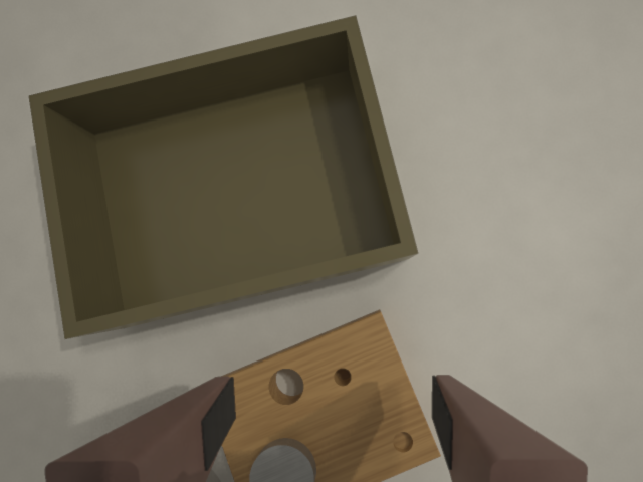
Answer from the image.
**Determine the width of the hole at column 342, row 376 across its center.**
8 millimeters

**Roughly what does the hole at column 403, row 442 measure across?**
9 millimeters

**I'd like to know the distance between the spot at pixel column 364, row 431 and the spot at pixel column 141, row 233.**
143 millimeters

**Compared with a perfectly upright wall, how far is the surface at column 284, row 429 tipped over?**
90°

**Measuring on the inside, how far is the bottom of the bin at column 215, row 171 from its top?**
31 millimeters

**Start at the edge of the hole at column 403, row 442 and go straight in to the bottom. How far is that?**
4 millimeters

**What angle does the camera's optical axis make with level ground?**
81°

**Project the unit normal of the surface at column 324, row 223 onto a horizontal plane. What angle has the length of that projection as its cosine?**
90°

